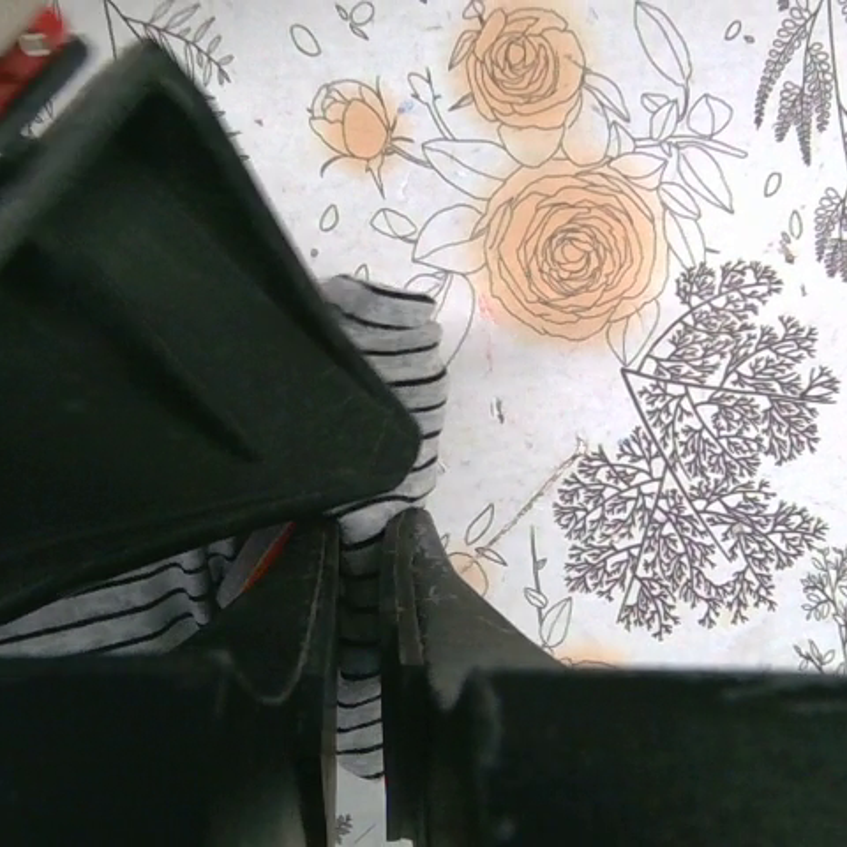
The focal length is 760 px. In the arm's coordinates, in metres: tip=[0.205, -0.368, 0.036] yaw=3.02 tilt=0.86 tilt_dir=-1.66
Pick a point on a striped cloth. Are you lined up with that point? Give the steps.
Striped cloth: pixel (134, 616)
Where the gripper would land, going straight down: (379, 512)
Gap right in the picture ≈ -0.047 m
Gap up in the picture ≈ -0.019 m
Picture right, in the arm's axes = (cos(yaw), sin(yaw)) = (cos(3.02), sin(3.02)) = (-0.993, 0.121)
Picture up, in the arm's axes = (-sin(yaw), cos(yaw)) = (-0.121, -0.993)
Move = gap right × picture right + gap up × picture up = -0.047 × (-0.993, 0.121) + (-0.019) × (-0.121, -0.993) = (0.049, 0.013) m
New position = tip + move = (0.205, -0.368) + (0.049, 0.013) = (0.254, -0.355) m
Distance to move = √(0.049² + 0.013²) = 0.051 m
Lined up (within 0.02 m)? 0.051 ≥ 0.02, so no
